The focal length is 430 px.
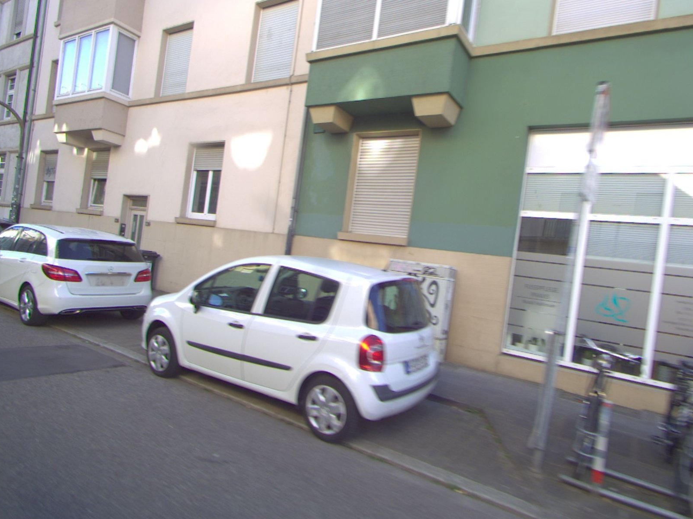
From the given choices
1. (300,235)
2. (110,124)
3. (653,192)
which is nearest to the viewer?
(653,192)

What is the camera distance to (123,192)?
529 inches

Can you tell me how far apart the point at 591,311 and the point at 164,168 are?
11197 mm

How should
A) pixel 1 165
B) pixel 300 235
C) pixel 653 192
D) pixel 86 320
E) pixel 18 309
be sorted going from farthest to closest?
pixel 1 165
pixel 300 235
pixel 86 320
pixel 18 309
pixel 653 192

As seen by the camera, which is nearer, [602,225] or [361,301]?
[361,301]

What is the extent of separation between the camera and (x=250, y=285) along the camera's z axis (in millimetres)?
4416

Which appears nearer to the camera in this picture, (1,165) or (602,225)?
(602,225)

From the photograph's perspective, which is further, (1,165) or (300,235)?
(1,165)

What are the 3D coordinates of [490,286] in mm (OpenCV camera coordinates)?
(2370, 436, 6890)

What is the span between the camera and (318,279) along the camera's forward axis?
4.19 metres

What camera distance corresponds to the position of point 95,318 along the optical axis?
8.21 meters

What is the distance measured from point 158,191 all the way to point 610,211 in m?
11.2

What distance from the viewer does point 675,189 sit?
5.75 m

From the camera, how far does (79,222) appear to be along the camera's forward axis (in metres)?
14.8

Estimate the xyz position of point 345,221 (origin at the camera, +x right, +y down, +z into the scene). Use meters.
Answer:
(-0.01, -0.74, 8.73)

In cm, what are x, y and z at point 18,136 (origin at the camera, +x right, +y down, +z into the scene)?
(-1312, -474, 1814)

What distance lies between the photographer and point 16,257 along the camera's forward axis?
24.4 ft

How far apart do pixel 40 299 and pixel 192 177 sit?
586 centimetres

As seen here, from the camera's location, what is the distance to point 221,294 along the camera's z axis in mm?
5315

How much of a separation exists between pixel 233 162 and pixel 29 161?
38.1ft

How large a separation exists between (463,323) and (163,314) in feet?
15.0

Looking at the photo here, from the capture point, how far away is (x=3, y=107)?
16330 mm

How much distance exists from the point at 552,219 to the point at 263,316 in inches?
191
